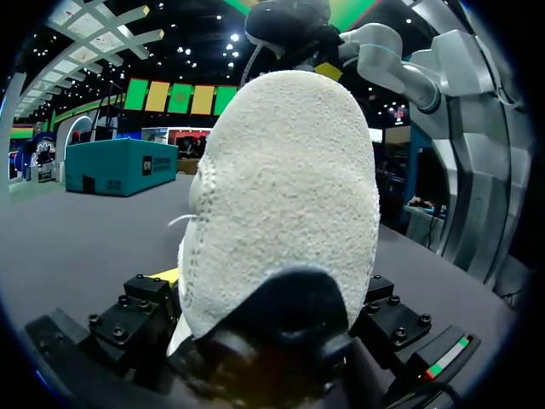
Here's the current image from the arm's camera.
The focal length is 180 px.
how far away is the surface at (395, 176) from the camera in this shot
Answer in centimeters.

340.7 cm.

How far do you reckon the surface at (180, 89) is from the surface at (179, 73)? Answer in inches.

22.5 in.

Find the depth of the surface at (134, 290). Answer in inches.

2.2 in.

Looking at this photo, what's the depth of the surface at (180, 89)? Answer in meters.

3.995 m.

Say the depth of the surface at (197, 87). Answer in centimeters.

411.8 cm.

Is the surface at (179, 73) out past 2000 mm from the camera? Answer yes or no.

Yes.

